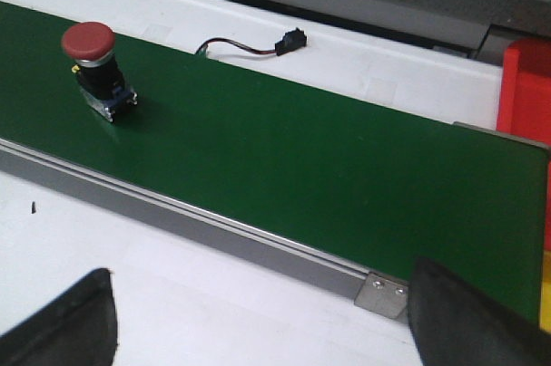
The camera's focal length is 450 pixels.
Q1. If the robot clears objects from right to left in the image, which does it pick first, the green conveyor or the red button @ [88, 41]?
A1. the green conveyor

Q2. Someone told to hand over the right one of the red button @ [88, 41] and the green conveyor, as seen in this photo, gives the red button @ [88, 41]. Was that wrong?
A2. yes

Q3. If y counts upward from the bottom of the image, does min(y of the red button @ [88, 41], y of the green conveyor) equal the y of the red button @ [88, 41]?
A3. no

